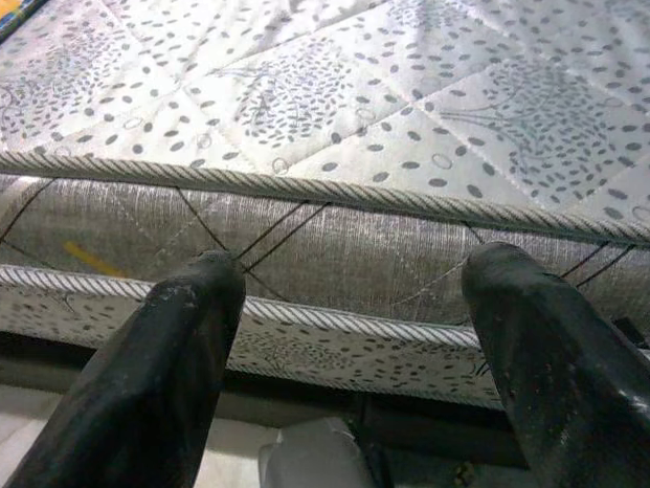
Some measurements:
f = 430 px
Input: Quick check: how far is pixel (292, 140) from pixel (169, 75) in inches? Number only.
Output: 4.2
Input: Hey, which is nearer the camera, pixel (462, 206) or pixel (86, 61)?
Output: pixel (462, 206)
Input: Give me the depth of pixel (42, 66). [inches] Number only.
Output: 11.4
Input: What is the depth value of pixel (169, 75) in inches? Number only.
Output: 10.8
Input: Check which of pixel (92, 332) and pixel (639, 56) is farther from the camera.
Output: pixel (92, 332)
